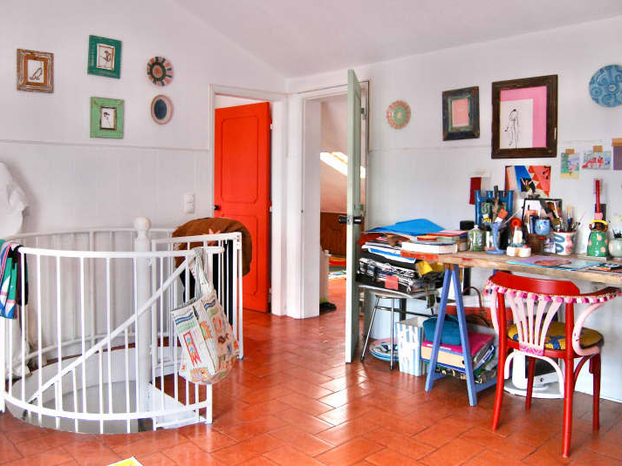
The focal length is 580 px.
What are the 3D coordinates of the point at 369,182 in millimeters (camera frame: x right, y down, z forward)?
(464, -402, 4634)

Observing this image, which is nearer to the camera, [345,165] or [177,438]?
[177,438]

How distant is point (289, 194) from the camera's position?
5.37 meters

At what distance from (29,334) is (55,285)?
0.37 meters

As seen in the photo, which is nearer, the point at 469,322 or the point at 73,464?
the point at 73,464

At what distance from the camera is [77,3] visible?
414 centimetres

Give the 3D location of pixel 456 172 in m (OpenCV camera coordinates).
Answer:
(1.01, -0.42, 4.06)

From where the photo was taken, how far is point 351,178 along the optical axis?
398 centimetres

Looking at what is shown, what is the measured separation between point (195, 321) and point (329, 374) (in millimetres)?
1398

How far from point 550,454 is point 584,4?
2.40 m

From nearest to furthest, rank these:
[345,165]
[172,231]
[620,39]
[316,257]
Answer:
[620,39] → [172,231] → [316,257] → [345,165]

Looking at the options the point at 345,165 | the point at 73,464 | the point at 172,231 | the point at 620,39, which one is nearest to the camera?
the point at 73,464

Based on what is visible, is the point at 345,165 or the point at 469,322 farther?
the point at 345,165

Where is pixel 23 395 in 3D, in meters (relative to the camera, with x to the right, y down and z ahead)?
(-1.52, 0.86, 3.08)

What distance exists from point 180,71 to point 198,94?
23cm

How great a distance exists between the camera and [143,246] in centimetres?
304

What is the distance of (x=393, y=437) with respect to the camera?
2.88m

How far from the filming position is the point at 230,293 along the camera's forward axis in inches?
167

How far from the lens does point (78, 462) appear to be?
259 cm

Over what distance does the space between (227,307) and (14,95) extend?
201 cm

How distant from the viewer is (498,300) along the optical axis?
291 centimetres

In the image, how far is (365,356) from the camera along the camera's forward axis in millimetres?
4242

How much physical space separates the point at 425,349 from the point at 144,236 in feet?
6.11
